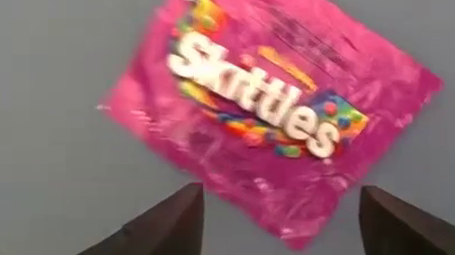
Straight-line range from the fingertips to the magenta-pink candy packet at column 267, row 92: 3.5cm.
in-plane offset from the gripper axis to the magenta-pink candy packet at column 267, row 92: Left by 0.5cm; up by 2.5cm.
